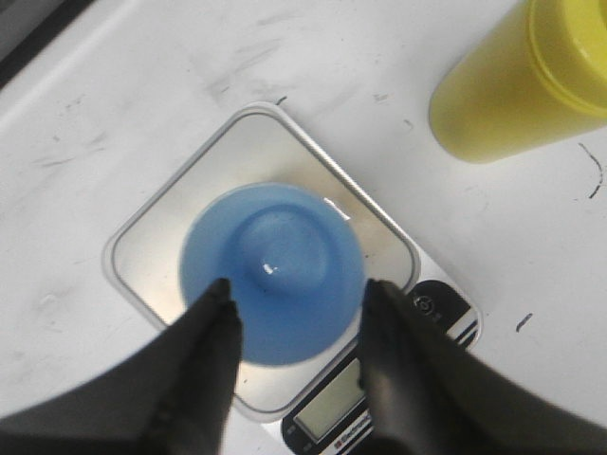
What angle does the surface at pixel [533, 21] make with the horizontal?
Approx. 88°
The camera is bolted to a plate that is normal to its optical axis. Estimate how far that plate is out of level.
Approx. 2°
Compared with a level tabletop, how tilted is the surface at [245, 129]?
Approx. 3°
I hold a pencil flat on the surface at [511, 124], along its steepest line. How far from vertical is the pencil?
Approx. 1°
